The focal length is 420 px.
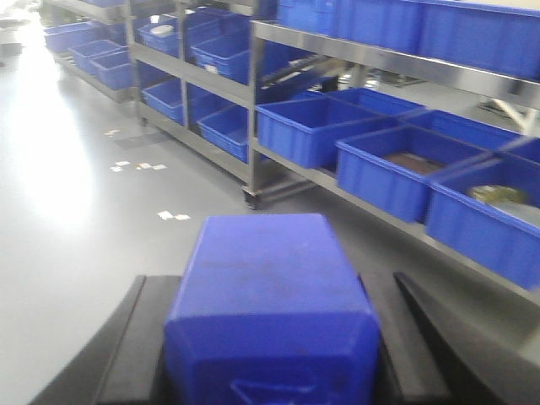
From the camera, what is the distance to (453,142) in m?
1.58

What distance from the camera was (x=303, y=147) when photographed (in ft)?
5.26

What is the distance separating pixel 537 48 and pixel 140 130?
7.963 feet

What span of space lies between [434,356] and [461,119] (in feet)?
6.32

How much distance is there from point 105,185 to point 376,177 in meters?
1.56

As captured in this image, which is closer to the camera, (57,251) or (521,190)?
(521,190)

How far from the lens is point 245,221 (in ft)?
0.40

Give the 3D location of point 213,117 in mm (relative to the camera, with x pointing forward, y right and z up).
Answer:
(2343, -309, 397)

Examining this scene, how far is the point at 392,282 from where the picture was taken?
0.360 ft

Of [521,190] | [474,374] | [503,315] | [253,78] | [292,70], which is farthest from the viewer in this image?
[292,70]

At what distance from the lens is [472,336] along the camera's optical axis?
0.09m

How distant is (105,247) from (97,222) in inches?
8.75

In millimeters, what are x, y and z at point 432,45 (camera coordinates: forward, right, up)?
(1243, 482, 421)

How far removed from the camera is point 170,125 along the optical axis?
8.538 ft

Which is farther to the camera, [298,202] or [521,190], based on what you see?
[298,202]

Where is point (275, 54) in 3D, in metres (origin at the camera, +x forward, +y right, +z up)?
(2.047, 0.031, 0.655)

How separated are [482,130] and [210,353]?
1915mm

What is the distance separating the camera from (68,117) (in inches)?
126.43

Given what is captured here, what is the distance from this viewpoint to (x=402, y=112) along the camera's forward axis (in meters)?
1.86

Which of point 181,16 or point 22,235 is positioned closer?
point 22,235

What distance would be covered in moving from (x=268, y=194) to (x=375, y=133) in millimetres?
770

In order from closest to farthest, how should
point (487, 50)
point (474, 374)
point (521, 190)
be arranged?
1. point (474, 374)
2. point (487, 50)
3. point (521, 190)

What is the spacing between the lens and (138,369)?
0.08m
